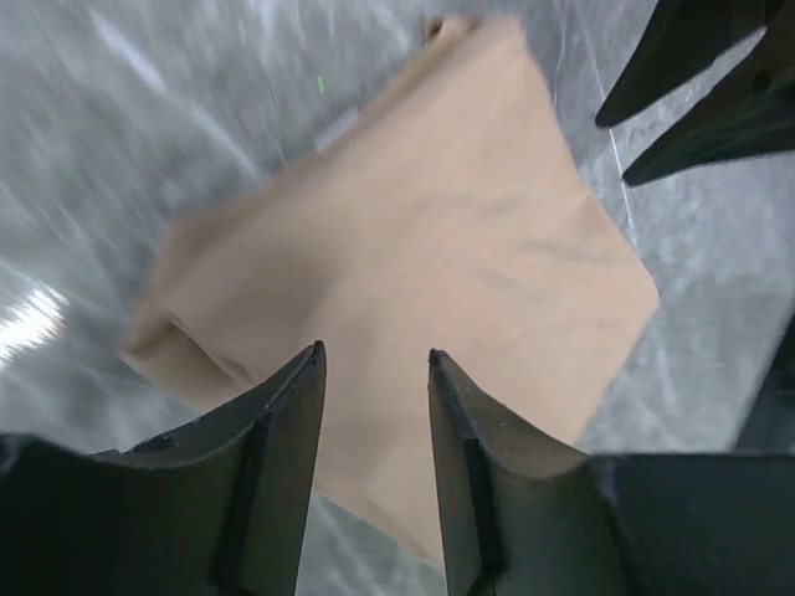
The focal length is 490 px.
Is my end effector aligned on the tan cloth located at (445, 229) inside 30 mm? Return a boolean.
False

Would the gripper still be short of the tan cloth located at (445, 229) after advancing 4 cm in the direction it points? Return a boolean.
True

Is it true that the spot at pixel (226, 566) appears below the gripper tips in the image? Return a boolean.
True

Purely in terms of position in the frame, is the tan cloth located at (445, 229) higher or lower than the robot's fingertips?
Higher

